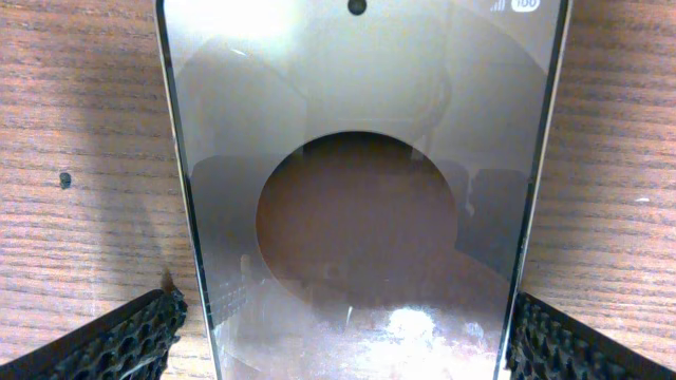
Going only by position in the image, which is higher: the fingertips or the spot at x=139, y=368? The fingertips.
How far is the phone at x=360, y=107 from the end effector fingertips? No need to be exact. About 0.06 m.
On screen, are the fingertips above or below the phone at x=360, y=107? Below.
